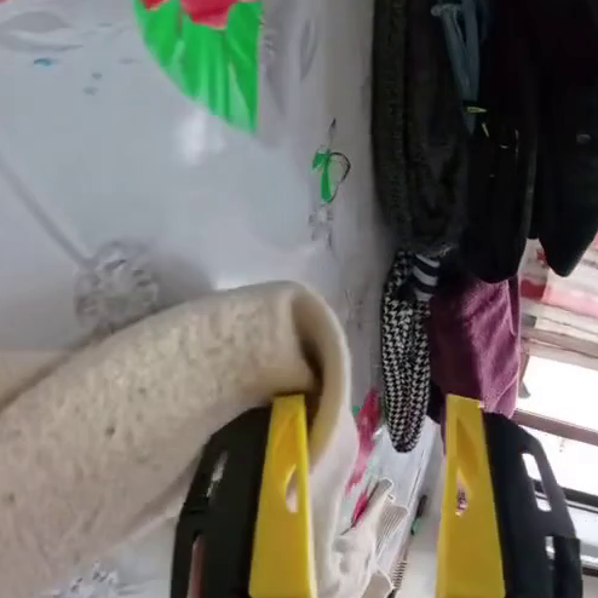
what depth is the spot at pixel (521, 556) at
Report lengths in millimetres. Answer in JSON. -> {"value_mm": 46}
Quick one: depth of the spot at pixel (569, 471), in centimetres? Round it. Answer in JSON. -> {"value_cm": 163}
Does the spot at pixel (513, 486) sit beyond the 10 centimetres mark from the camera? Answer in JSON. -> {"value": false}
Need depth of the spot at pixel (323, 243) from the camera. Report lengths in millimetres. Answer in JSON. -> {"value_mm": 229}
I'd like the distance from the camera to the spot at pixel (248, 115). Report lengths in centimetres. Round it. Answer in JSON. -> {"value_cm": 15}
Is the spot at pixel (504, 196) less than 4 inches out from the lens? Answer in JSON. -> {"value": false}
